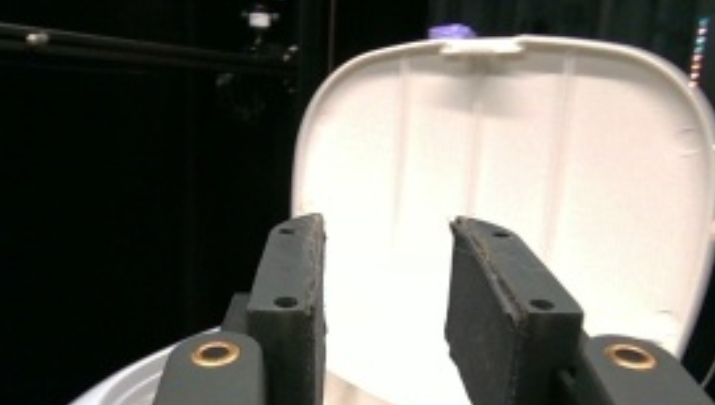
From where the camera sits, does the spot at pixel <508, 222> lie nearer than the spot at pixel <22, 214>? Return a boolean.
true
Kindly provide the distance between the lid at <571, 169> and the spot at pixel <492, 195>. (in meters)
0.031 metres
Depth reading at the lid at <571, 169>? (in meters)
0.209 metres
